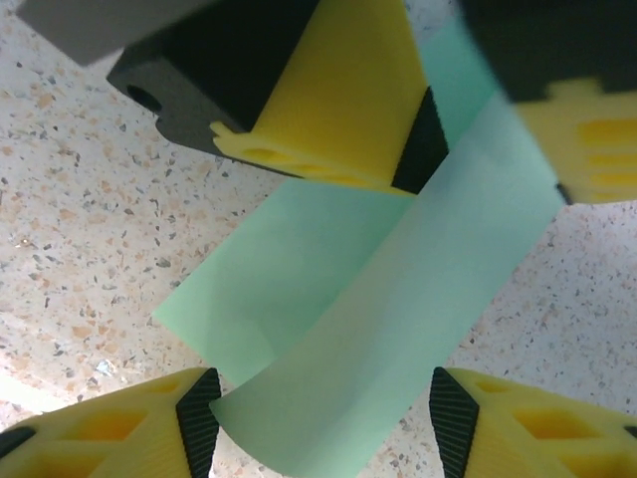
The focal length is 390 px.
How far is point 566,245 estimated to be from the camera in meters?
0.18

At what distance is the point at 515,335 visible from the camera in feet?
0.55

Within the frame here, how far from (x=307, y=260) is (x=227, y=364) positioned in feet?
0.15

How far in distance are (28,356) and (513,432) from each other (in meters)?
0.14

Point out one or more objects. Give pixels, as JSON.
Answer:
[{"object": "paper", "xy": [398, 300]}]

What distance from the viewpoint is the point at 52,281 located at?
124mm

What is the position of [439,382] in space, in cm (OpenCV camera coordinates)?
(2.7, 3.2, 8.8)

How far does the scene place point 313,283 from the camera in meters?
0.15

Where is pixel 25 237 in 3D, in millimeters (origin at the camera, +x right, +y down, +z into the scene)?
(-94, -2, 123)

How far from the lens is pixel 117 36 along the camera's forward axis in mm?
41

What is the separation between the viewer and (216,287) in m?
0.14

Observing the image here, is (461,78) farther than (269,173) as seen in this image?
Yes

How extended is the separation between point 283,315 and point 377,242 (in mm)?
47

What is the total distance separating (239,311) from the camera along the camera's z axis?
0.14 m

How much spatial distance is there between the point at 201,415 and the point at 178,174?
0.280ft

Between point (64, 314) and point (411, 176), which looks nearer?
point (411, 176)

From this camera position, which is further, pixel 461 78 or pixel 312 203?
pixel 461 78

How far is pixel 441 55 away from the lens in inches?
6.57
